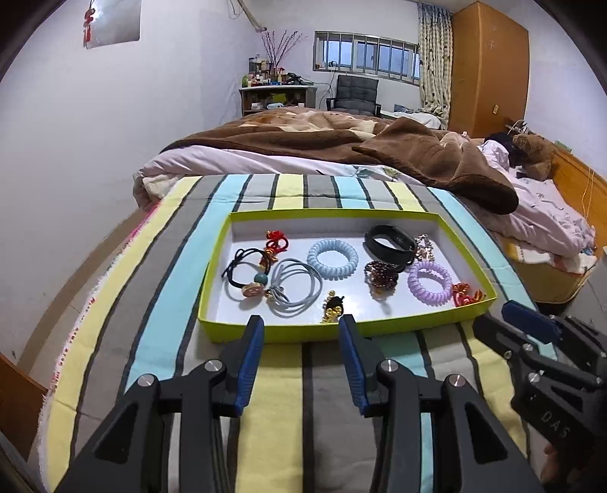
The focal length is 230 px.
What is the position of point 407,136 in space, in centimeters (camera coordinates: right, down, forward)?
(36.9, -42.9, 65.8)

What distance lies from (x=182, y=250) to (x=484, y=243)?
43.6 centimetres

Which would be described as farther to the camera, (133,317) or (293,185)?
(293,185)

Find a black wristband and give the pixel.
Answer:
(389,244)

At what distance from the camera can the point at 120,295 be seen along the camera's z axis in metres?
0.202

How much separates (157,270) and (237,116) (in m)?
2.387

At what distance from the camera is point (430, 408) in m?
0.062

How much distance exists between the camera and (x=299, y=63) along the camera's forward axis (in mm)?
1912

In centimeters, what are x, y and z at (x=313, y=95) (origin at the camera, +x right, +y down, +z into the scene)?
(14.5, -178.3, 205.1)

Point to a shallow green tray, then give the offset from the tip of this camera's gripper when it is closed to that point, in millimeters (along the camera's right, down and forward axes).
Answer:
(270,334), offset (-22, 19, 36)

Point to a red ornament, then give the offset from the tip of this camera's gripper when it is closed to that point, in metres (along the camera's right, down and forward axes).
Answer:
(465,295), offset (0.185, 0.003, 0.080)

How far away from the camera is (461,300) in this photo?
0.672 ft

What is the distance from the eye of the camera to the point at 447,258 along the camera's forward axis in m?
0.260

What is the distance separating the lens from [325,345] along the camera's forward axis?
180mm

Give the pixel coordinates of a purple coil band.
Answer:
[429, 281]

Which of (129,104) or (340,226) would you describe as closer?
(340,226)

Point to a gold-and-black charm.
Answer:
(333, 308)

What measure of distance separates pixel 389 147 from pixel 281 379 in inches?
28.00

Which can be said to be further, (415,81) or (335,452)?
(415,81)

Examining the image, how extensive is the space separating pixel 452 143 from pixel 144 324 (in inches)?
33.73

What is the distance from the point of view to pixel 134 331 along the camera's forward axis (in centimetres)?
17.4

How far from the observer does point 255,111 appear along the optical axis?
2.038m

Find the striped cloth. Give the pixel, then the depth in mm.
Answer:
(170, 273), 233 mm
